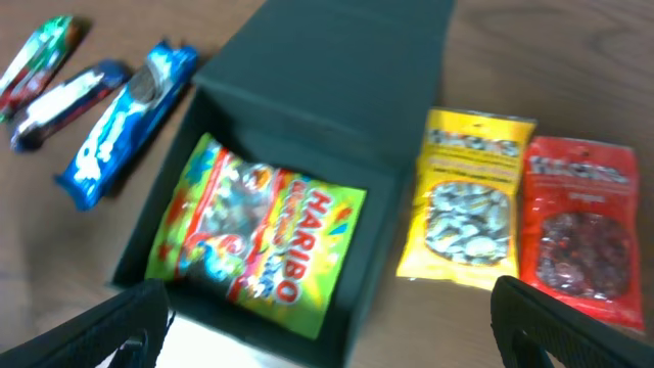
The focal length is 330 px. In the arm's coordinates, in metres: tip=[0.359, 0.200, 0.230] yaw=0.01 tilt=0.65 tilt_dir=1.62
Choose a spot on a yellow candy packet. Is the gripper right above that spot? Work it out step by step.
Yellow candy packet: pixel (460, 249)
Spot straight below the gripper: (332, 271)
Gap right in the picture ≈ 0.118 m
Gap up in the picture ≈ 0.020 m
Picture right, in the arm's axes = (cos(yaw), sin(yaw)) = (cos(0.01), sin(0.01)) = (1.000, 0.010)
Picture up, in the arm's axes = (-sin(yaw), cos(yaw)) = (-0.010, 1.000)
Move = gap right * picture right + gap up * picture up = 0.118 * (1.000, 0.010) + 0.020 * (-0.010, 1.000) = (0.118, 0.021) m
Target = tip + move = (0.359, 0.200) + (0.118, 0.021) = (0.477, 0.221) m
Length of the move = sqrt(0.118^2 + 0.021^2) = 0.120 m
Lined up (within 0.02 m)? 0.120 >= 0.02, so no
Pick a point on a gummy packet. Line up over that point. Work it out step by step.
Gummy packet: pixel (252, 238)
Spot straight below the gripper: (332, 271)
Gap right in the picture ≈ -0.073 m
Gap up in the picture ≈ 0.030 m
Picture right, in the arm's axes = (cos(yaw), sin(yaw)) = (cos(0.01), sin(0.01)) = (1.000, 0.010)
Picture up, in the arm's axes = (-sin(yaw), cos(yaw)) = (-0.010, 1.000)
Move = gap right * picture right + gap up * picture up = -0.073 * (1.000, 0.010) + 0.030 * (-0.010, 1.000) = (-0.073, 0.029) m
Target = tip + move = (0.359, 0.200) + (-0.073, 0.029) = (0.286, 0.229) m
Length of the move = sqrt((-0.073)^2 + 0.029^2) = 0.079 m
Lined up to begin with (within 0.02 m)? 0.079 >= 0.02, so no
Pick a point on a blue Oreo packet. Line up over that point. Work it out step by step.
Blue Oreo packet: pixel (124, 128)
Spot straight below the gripper: (332, 271)
Gap right in the picture ≈ -0.203 m
Gap up in the picture ≈ 0.135 m
Picture right, in the arm's axes = (cos(yaw), sin(yaw)) = (cos(0.01), sin(0.01)) = (1.000, 0.010)
Picture up, in the arm's axes = (-sin(yaw), cos(yaw)) = (-0.010, 1.000)
Move = gap right * picture right + gap up * picture up = -0.203 * (1.000, 0.010) + 0.135 * (-0.010, 1.000) = (-0.204, 0.133) m
Target = tip + move = (0.359, 0.200) + (-0.204, 0.133) = (0.155, 0.333) m
Length of the move = sqrt((-0.204)^2 + 0.133^2) = 0.244 m
Lined up to begin with (within 0.02 m)? 0.244 >= 0.02, so no
